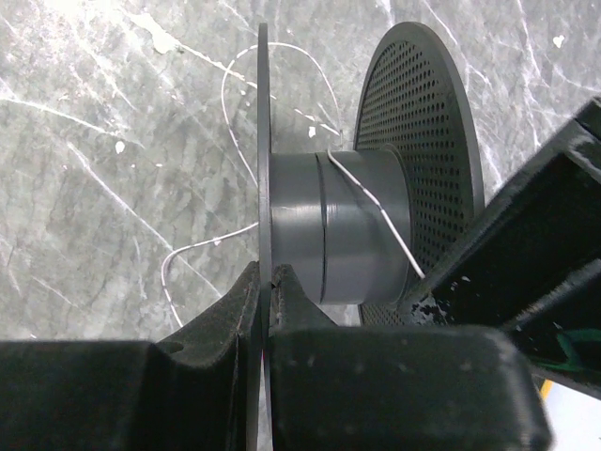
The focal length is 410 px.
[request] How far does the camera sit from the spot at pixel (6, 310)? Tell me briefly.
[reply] 10.6 in or so.
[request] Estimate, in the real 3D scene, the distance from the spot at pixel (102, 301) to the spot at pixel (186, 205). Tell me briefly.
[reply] Estimated: 3.6 in.
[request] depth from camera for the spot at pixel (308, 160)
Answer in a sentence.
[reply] That's 7.4 in.
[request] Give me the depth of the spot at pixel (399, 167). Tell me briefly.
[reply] Approximately 7.4 in.
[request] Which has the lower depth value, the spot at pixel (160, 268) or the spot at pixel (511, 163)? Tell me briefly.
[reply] Going with the spot at pixel (160, 268).
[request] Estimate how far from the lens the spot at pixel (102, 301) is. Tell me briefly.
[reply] About 11.3 in from the camera.
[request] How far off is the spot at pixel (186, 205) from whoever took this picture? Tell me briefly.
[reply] 11.7 in.
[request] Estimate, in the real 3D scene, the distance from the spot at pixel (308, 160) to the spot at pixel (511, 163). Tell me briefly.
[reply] ~10.9 in
